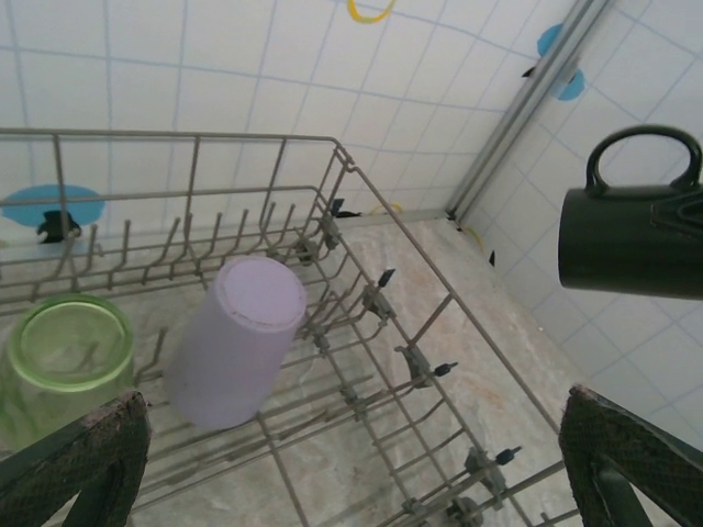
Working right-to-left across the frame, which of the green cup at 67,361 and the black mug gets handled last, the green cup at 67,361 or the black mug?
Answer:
The green cup.
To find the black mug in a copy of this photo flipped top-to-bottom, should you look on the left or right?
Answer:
Right.
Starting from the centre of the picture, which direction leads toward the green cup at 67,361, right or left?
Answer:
Left.
